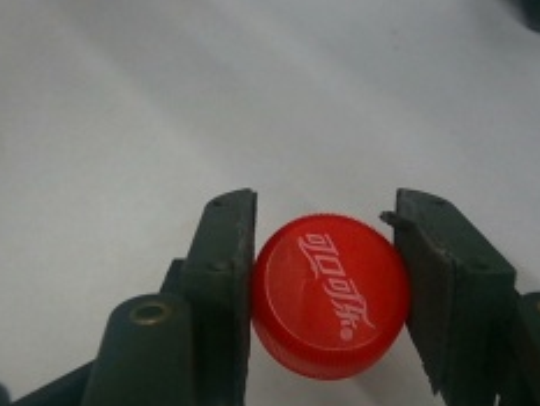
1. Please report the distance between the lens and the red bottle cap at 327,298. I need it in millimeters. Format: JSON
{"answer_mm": 83}
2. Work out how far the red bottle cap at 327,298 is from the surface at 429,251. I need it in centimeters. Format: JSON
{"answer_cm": 1.8}
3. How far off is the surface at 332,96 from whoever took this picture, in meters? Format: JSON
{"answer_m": 0.151}
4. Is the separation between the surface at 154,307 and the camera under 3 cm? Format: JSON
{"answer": false}
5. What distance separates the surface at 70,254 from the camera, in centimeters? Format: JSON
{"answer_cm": 14.9}
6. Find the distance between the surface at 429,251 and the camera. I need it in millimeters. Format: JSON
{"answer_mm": 80}
